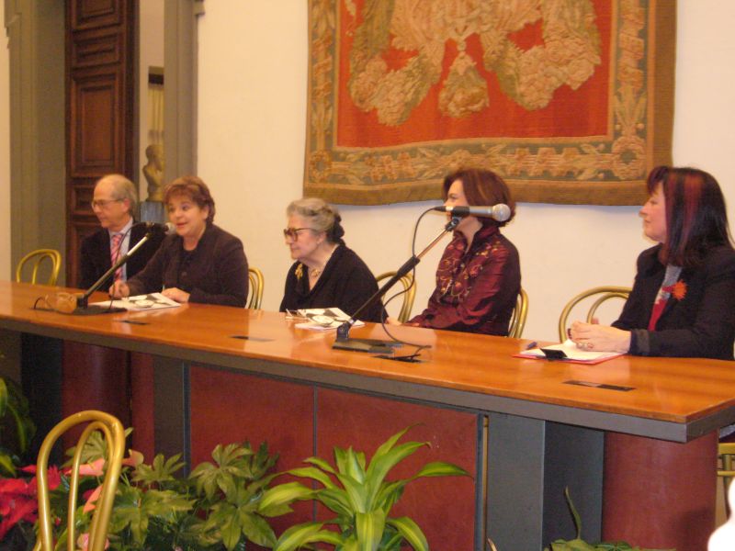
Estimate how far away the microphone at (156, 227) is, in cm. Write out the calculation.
Opposite edges: (145, 227), (174, 228)
Real span parallel to the image plane ~ 12.4 cm
Span in the image = sqrt((174 - 145)**2 + (228 - 227)**2) = 29 px
Focal length ~ 1040 px
Depth = focal length * real span / span in the image = 1040 * 12.4 / 29 = 444.7 cm
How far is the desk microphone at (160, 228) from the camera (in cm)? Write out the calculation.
Opposite edges: (144, 228), (173, 228)
Real span parallel to the image plane ~ 12.4 cm
Span in the image = 173 - 144 = 29 px
Depth = focal length * real span / span in the image = 1040 * 12.4 / 29 = 444.7 cm
